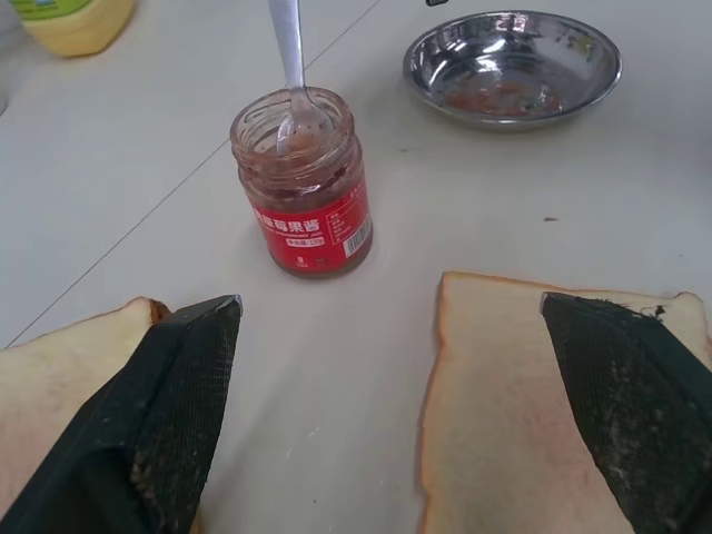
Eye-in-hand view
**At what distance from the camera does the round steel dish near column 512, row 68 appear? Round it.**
about 32 cm

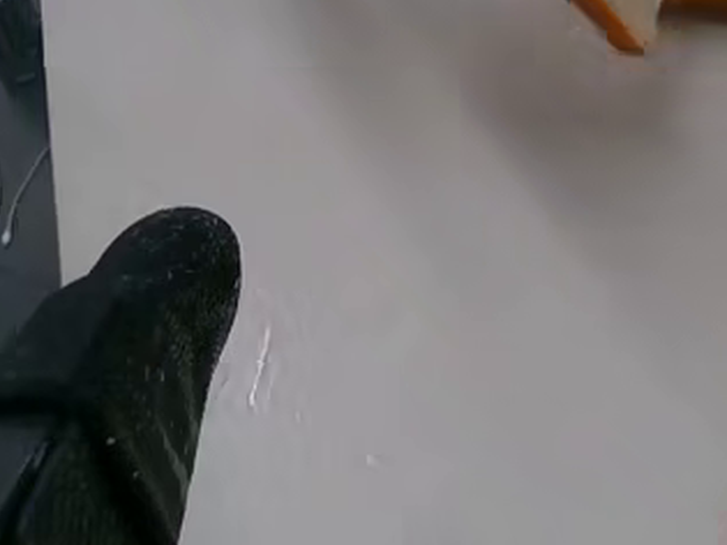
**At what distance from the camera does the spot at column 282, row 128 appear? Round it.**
about 35 cm

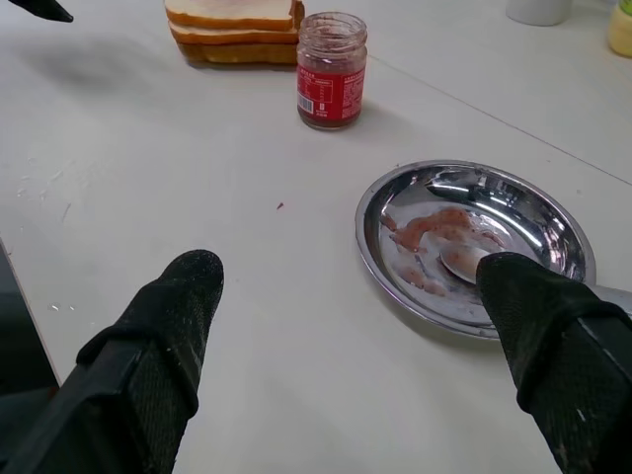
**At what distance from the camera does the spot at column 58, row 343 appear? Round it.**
about 21 cm

